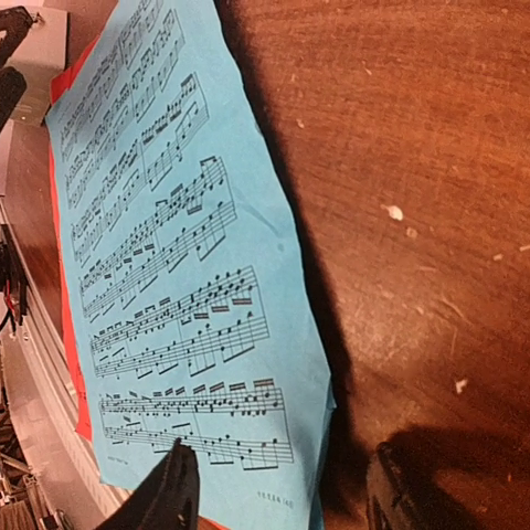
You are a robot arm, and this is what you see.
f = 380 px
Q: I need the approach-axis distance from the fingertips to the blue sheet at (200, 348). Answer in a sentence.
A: Moving straight along its axis, the tool tip reaches the level of the blue sheet at (200, 348) after 51 mm.
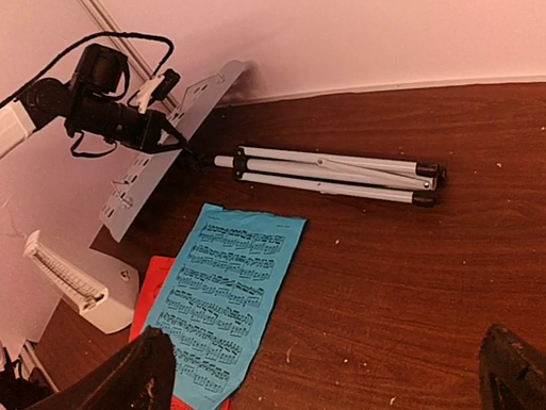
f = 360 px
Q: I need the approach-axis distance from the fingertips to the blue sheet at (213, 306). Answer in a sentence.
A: Moving straight along its axis, the tool tip reaches the level of the blue sheet at (213, 306) after 267 mm.
